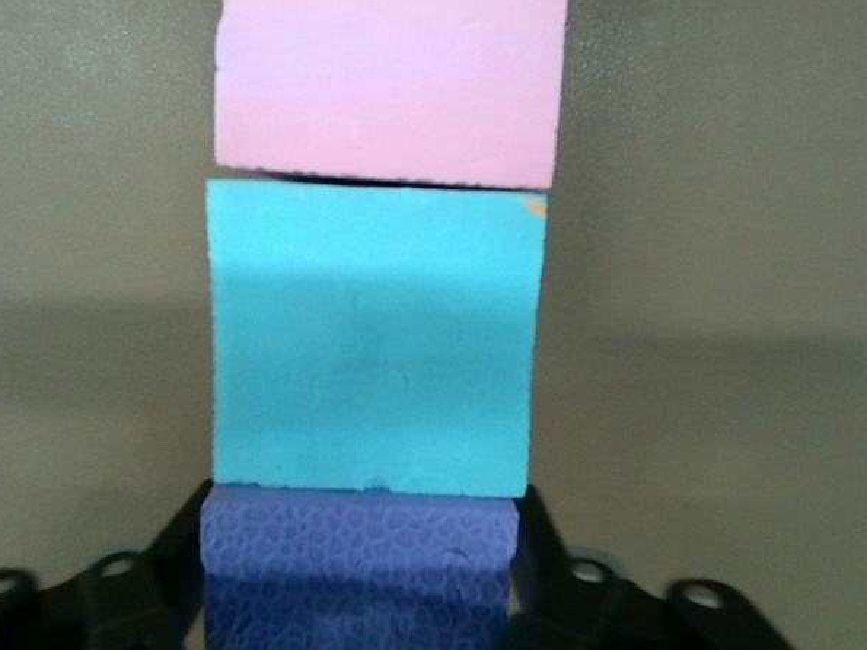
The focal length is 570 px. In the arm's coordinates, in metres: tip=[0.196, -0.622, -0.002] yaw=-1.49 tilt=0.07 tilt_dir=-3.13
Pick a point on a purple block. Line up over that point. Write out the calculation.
Purple block: pixel (311, 569)
Going straight down, the gripper lands at: (371, 508)
Offset right in the picture ≈ -0.006 m
Offset up in the picture ≈ 0.022 m, after correcting for the viewing angle (in raw pixels, the point is below the landing spot)
Picture right, in the arm's axes = (cos(yaw), sin(yaw)) = (cos(-1.49), sin(-1.49)) = (0.081, -0.997)
Picture up, in the arm's axes = (-sin(yaw), cos(yaw)) = (0.997, 0.081)
Move = offset right × picture right + offset up × picture up = -0.006 × (0.081, -0.997) + 0.022 × (0.997, 0.081) = (0.021, 0.008) m
Goal = tip + move = (0.196, -0.622) + (0.021, 0.008) = (0.217, -0.614) m
Distance to move = √(0.021² + 0.008²) = 0.022 m
Lined up already (within 0.02 m)? 0.022 ≥ 0.02, so no
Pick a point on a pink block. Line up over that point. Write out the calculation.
Pink block: pixel (398, 66)
Going straight down, the gripper lands at: (371, 508)
Offset right in the picture ≈ 0.012 m
Offset up in the picture ≈ 0.112 m
Picture right, in the arm's axes = (cos(yaw), sin(yaw)) = (cos(-1.49), sin(-1.49)) = (0.081, -0.997)
Picture up, in the arm's axes = (-sin(yaw), cos(yaw)) = (0.997, 0.081)
Move = offset right × picture right + offset up × picture up = 0.012 × (0.081, -0.997) + 0.112 × (0.997, 0.081) = (0.113, -0.003) m
Goal = tip + move = (0.196, -0.622) + (0.113, -0.003) = (0.309, -0.625) m
Distance to move = √(0.113² + (-0.003)²) = 0.113 m
Lined up already (within 0.02 m)? 0.113 ≥ 0.02, so no
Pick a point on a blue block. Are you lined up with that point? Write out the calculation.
Blue block: pixel (376, 308)
Going straight down, the gripper lands at: (371, 508)
Offset right in the picture ≈ 0.007 m
Offset up in the picture ≈ 0.071 m
Picture right, in the arm's axes = (cos(yaw), sin(yaw)) = (cos(-1.49), sin(-1.49)) = (0.081, -0.997)
Picture up, in the arm's axes = (-sin(yaw), cos(yaw)) = (0.997, 0.081)
Move = offset right × picture right + offset up × picture up = 0.007 × (0.081, -0.997) + 0.071 × (0.997, 0.081) = (0.071, -0.001) m
Goal = tip + move = (0.196, -0.622) + (0.071, -0.001) = (0.267, -0.623) m
Distance to move = √(0.071² + (-0.001)²) = 0.071 m
Lined up (within 0.02 m)? 0.071 ≥ 0.02, so no
